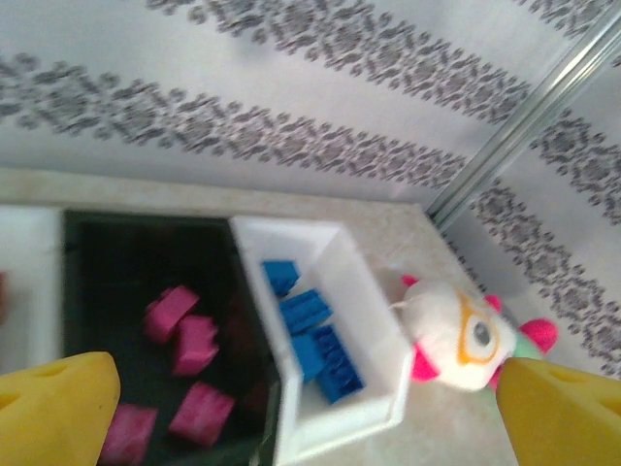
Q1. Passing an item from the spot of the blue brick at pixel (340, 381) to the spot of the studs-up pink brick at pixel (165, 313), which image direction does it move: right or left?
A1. Left

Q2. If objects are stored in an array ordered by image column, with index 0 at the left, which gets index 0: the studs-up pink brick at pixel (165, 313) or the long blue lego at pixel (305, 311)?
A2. The studs-up pink brick

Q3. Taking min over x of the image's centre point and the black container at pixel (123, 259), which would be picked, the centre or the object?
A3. The object

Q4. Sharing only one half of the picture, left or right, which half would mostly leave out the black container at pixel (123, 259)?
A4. Right

